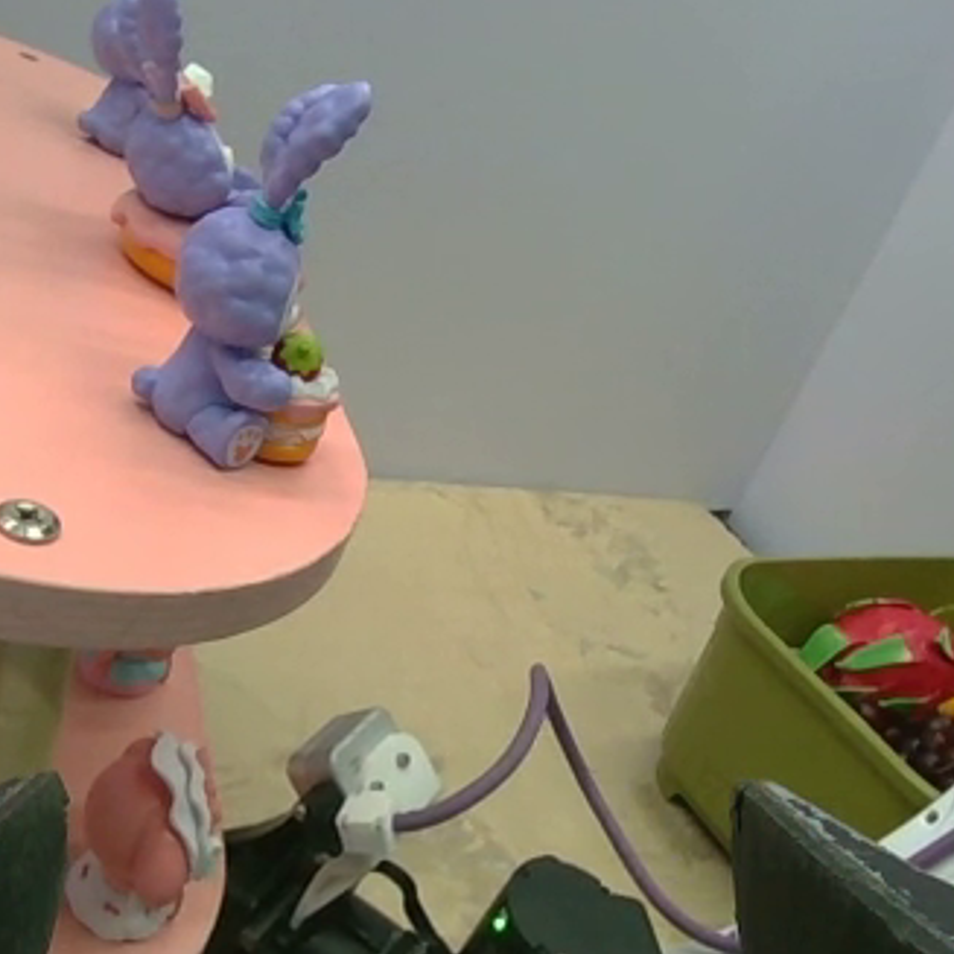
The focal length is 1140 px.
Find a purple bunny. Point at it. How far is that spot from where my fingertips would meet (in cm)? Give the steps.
Where the fingertips would meet: at (393, 801), depth ≈ 14.8 cm
Purple bunny: at (214, 392), depth ≈ 27.4 cm
Ahead = object depth - fingertip depth = 27.4 - 14.8 = 12.6 cm
Right of the fingertips ≈ -5.0 cm
Down from the fingertips ≈ -7.8 cm
Distance = sqrt(ahead^2 + right^2 + down^2) = sqrt(12.6^2 + (-5.0)^2 + (-7.8)^2) = 15.6 cm
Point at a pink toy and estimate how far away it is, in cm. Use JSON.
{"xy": [156, 824], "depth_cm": 32.7}
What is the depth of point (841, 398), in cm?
121.3
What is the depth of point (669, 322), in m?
1.117
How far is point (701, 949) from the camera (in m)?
0.473
